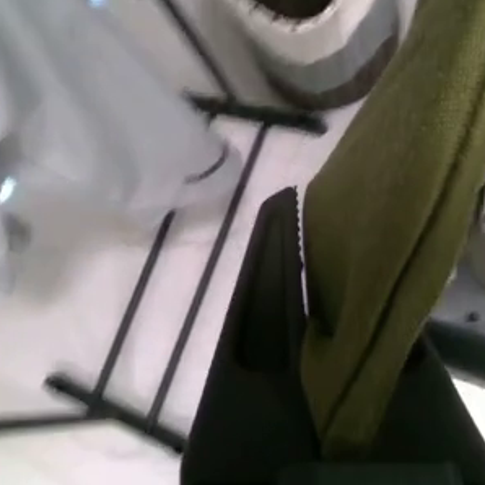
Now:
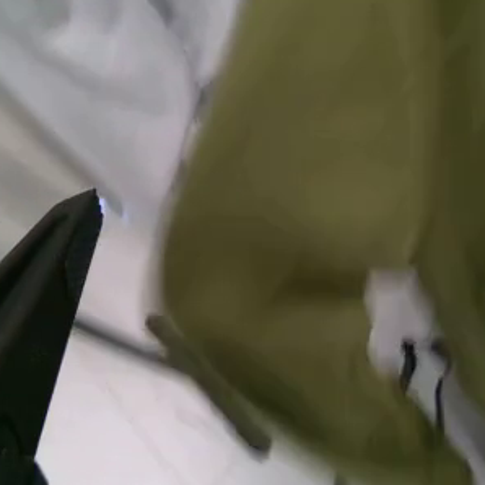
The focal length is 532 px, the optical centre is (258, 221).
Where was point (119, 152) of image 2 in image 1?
out of view
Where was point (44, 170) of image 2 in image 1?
out of view
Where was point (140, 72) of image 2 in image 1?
out of view
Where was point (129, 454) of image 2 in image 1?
out of view
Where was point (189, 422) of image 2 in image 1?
[122, 457]
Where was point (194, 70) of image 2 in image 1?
out of view
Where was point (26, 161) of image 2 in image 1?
out of view
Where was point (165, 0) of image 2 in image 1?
out of view
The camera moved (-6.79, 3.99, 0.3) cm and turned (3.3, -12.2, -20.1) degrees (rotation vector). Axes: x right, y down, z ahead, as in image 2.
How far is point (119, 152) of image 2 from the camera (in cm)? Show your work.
Match in image 1: out of view, so can't triangulate
Depth by eye ~ 81.9 cm
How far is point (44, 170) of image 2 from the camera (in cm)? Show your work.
Match in image 1: out of view, so can't triangulate
Depth by eye ~ 129.2 cm
